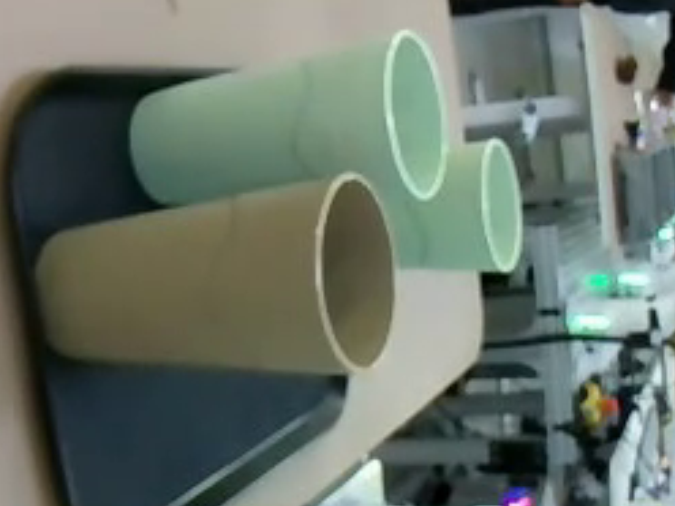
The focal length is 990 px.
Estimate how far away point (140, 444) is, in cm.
54.3
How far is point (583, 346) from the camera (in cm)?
234.3
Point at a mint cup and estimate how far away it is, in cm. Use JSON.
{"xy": [466, 227], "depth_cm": 60.7}
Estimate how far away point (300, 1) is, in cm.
74.0
